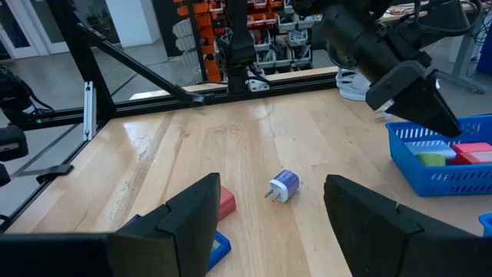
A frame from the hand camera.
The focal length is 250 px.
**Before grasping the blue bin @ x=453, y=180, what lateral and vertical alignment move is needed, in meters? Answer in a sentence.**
Getting the TCP in line with the blue bin @ x=453, y=180 takes 0.237m right and 0.095m down.

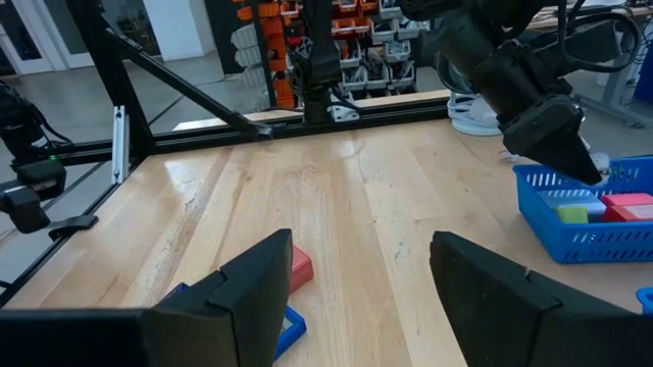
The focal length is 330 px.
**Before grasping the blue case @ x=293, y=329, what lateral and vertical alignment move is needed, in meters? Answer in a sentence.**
Getting the TCP in line with the blue case @ x=293, y=329 takes 0.040m left and 0.161m down.

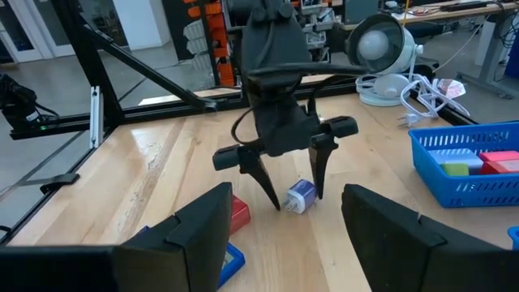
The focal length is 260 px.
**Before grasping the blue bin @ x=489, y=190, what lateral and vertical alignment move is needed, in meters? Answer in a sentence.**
Getting the TCP in line with the blue bin @ x=489, y=190 takes 0.246m right and 0.094m down.

